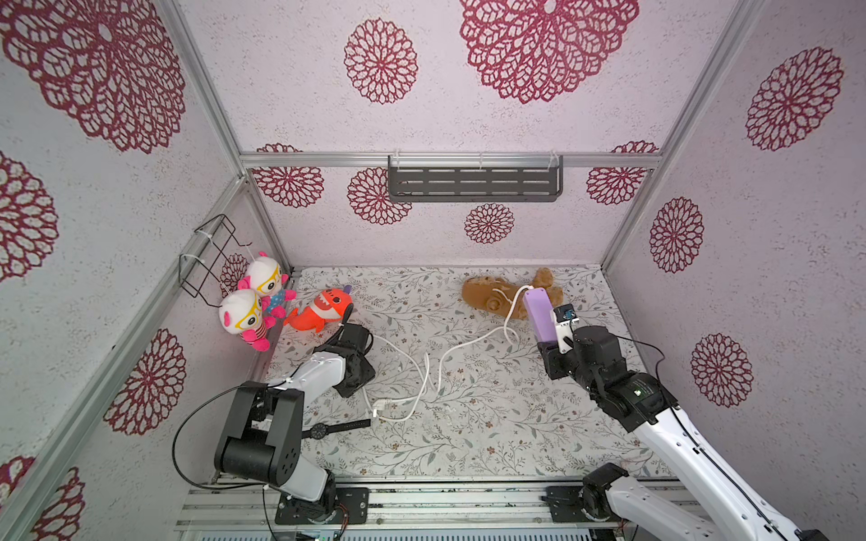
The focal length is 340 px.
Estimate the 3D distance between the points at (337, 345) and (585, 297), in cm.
85.1
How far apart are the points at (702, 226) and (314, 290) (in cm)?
115.2
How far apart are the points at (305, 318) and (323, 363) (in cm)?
49.5
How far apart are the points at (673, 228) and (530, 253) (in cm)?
43.7
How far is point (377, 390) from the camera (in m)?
0.94
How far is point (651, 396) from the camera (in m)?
0.50
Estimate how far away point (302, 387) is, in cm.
51.4
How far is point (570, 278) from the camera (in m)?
1.21
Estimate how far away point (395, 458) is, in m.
0.83
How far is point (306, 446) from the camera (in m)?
0.84
